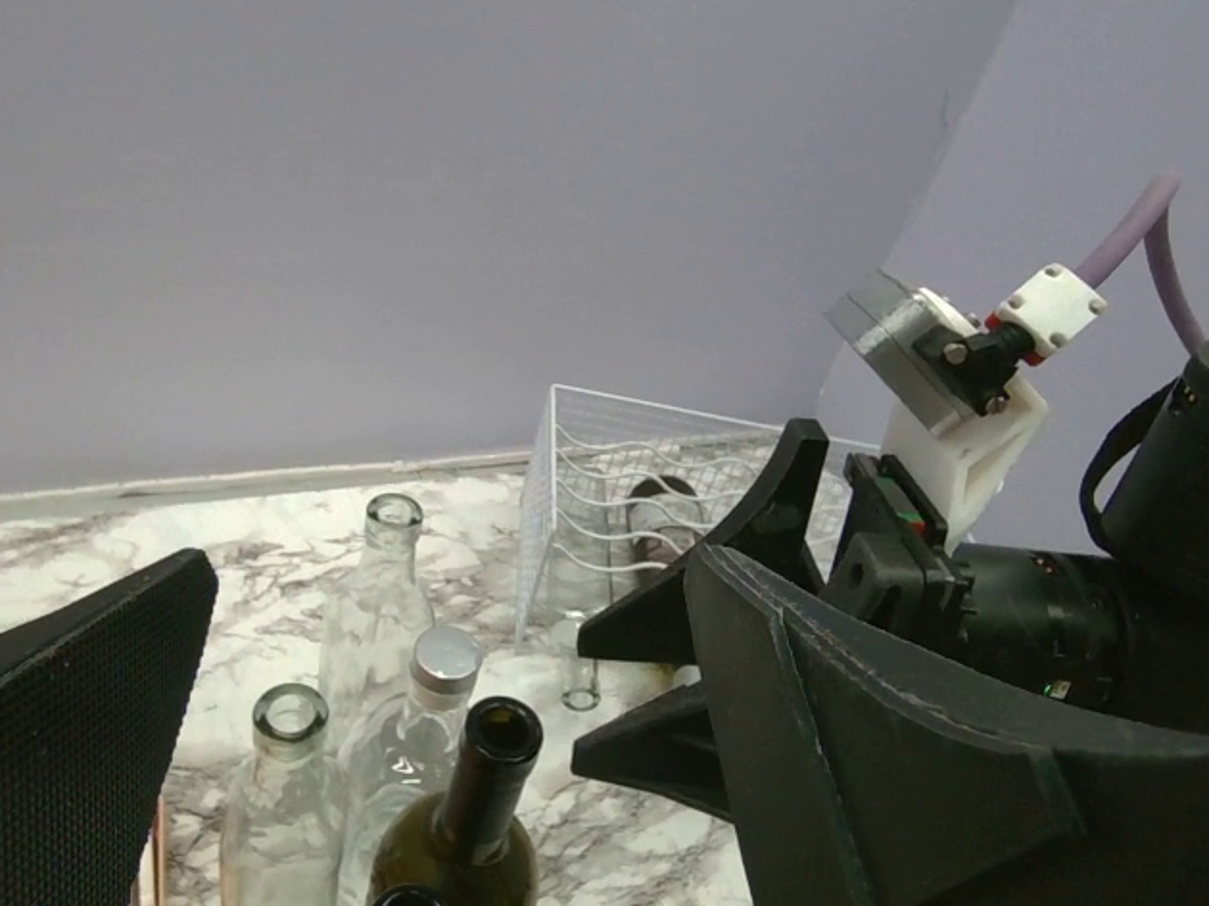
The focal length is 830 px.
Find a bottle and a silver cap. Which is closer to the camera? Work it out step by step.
Bottle: pixel (281, 824), depth ≈ 34.5 cm
Silver cap: pixel (444, 668), depth ≈ 39.0 cm
Compare the depths: 34.5 < 39.0
Closer to the camera: bottle
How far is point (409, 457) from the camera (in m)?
0.891
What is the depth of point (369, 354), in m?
0.790
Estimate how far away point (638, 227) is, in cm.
80.8
